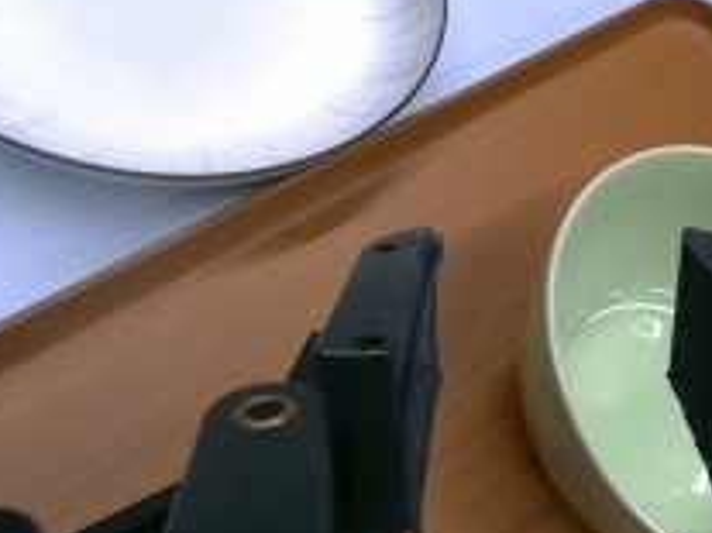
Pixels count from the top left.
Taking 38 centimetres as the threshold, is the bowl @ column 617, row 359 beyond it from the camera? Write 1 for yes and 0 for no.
0
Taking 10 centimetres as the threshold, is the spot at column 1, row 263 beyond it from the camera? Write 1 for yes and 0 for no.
1
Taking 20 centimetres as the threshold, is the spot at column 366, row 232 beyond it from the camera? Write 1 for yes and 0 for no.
1
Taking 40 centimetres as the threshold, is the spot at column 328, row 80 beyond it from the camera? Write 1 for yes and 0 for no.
0
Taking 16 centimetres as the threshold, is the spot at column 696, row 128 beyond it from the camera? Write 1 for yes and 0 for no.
1
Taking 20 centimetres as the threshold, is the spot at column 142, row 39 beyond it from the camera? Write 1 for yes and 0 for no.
1
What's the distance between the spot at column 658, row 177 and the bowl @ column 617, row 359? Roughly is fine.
Best guess: 6 centimetres.
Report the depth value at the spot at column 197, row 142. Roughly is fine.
It's 25 centimetres away.
